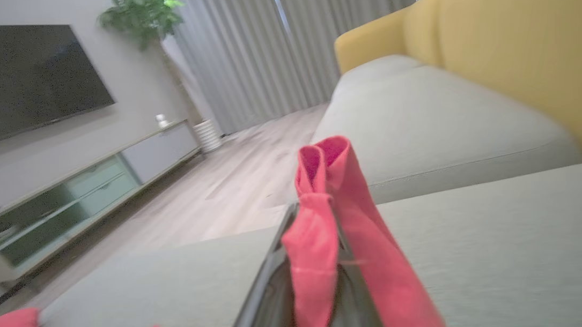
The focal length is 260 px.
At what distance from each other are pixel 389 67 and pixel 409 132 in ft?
3.87

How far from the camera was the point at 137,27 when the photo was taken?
9.609 ft

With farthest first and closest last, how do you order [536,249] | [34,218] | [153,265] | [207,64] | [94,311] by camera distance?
[207,64] → [34,218] → [153,265] → [94,311] → [536,249]

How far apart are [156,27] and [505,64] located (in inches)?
131.22

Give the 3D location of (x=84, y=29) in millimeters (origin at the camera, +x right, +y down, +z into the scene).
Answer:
(-1875, -1214, 2571)

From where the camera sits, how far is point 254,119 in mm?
3947

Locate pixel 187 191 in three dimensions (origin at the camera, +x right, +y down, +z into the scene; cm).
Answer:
(-83.6, 23.3, 218.7)

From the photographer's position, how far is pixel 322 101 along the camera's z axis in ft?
11.83

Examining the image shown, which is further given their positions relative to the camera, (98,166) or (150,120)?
(150,120)

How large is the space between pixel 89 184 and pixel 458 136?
228.7cm

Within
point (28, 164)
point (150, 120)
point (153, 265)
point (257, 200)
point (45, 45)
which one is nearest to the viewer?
point (153, 265)

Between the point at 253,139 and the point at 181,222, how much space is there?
162.3 cm

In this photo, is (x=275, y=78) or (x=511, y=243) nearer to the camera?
(x=511, y=243)

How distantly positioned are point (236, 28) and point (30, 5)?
196.1cm

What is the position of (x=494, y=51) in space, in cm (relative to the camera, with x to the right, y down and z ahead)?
(54.9, -30.5, 69.4)

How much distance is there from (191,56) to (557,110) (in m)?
4.05

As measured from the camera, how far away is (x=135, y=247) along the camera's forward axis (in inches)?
61.17

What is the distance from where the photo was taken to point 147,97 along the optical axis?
9.869ft

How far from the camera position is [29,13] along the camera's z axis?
2177mm

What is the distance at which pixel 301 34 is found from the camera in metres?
3.37

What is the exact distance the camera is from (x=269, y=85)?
3708 millimetres

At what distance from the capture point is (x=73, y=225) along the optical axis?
181.9 cm

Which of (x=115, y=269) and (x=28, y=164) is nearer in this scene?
(x=115, y=269)
